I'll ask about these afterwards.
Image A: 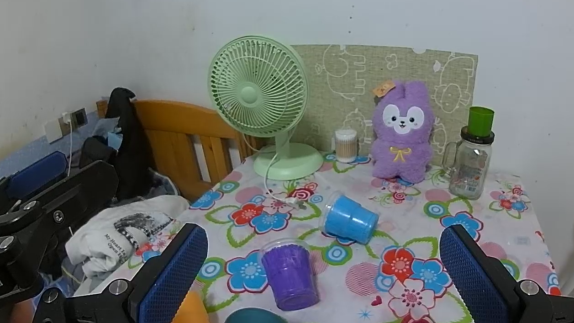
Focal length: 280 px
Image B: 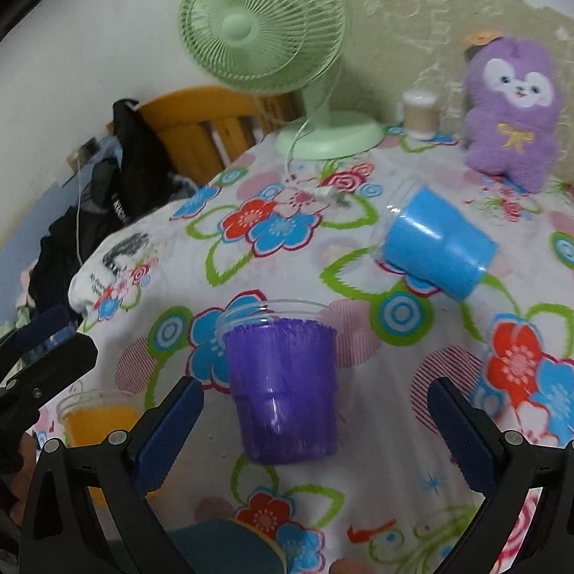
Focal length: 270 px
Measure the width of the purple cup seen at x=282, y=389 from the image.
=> 0.059 meters
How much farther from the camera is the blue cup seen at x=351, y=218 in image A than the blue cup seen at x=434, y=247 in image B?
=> 0.262 meters
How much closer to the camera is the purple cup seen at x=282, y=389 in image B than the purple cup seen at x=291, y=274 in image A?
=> 0.197 meters
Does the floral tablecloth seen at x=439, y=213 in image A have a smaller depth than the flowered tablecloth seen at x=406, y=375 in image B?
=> no
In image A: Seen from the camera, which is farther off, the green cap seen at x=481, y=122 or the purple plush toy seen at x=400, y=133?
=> the purple plush toy
